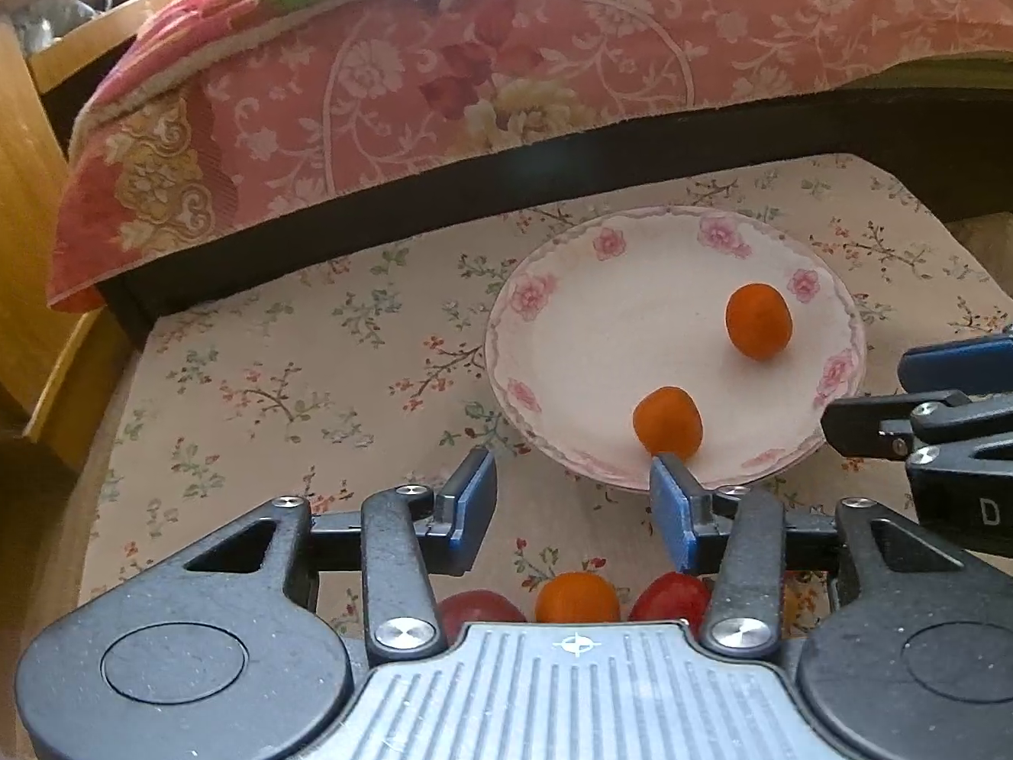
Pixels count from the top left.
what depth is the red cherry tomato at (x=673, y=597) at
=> Approximately 18.7 cm.
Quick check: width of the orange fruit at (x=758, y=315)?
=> I'd estimate 3.1 cm.
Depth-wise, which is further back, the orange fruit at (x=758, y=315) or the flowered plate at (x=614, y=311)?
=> The flowered plate lies farther out.
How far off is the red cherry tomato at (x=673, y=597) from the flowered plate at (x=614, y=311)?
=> Roughly 16.3 cm.
